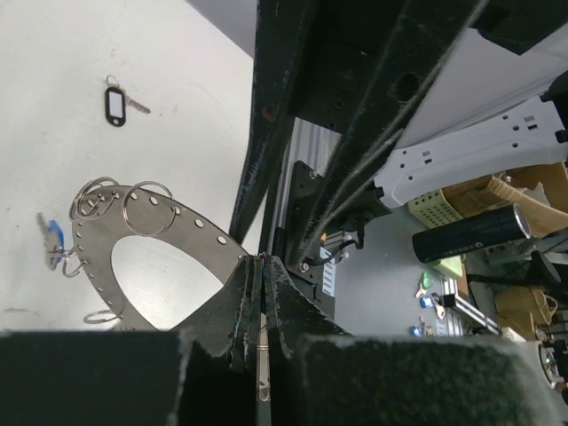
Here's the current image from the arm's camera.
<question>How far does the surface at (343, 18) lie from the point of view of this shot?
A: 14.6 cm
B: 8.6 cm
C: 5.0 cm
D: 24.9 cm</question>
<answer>A</answer>
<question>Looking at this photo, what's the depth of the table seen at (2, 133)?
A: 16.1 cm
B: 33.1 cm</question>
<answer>B</answer>
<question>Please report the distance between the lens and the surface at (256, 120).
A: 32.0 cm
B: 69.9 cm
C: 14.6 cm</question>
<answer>C</answer>
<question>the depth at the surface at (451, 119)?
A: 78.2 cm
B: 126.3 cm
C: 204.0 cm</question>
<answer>A</answer>
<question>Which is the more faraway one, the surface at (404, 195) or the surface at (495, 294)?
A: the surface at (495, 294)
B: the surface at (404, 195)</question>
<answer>A</answer>
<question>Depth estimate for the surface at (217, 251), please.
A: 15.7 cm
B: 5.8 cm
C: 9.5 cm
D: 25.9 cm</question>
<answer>A</answer>
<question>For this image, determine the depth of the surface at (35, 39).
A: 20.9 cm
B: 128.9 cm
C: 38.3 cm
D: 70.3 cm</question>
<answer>C</answer>
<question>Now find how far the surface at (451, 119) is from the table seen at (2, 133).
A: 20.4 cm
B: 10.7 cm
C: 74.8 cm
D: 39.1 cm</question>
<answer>C</answer>
